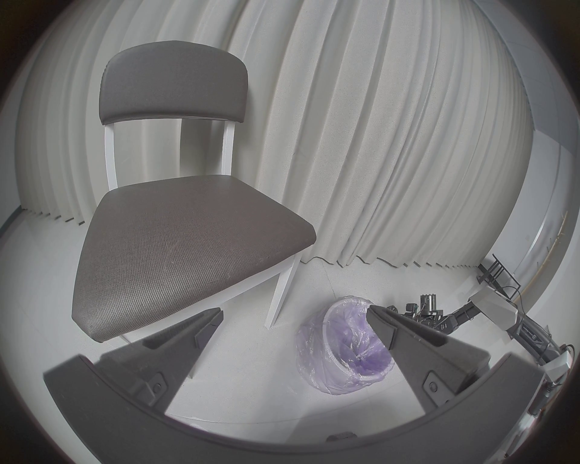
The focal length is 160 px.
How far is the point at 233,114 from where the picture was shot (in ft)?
1.219

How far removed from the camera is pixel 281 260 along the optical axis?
0.225 meters

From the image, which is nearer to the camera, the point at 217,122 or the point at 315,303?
the point at 217,122

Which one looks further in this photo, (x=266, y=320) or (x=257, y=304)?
(x=257, y=304)

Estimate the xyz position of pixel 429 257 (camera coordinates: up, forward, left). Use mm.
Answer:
(-210, 1025, -1173)

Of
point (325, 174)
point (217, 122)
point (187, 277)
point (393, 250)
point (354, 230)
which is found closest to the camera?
point (187, 277)

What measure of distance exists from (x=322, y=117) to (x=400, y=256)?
978mm

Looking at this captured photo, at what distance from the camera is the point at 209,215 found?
23.5cm

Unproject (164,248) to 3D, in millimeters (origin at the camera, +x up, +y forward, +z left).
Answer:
(-18, 155, 150)

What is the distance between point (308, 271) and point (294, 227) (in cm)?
58.3

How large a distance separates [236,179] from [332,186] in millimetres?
374

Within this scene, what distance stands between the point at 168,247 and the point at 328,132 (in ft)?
2.114

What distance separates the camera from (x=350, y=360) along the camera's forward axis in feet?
0.910

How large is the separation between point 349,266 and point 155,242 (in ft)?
3.110

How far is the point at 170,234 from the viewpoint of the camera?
176mm

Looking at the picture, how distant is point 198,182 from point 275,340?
549 mm

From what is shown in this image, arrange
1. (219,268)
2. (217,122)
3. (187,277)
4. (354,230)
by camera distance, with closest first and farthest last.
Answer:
(187,277) < (219,268) < (217,122) < (354,230)

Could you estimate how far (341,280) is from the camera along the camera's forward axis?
79.7 centimetres

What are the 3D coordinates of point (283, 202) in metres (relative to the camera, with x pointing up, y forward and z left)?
(0.124, 0.641, 0.024)

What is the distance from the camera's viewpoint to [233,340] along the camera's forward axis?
43.5 cm

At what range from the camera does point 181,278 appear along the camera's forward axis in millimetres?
134

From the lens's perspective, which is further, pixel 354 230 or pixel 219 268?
pixel 354 230

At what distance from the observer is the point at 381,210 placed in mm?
746
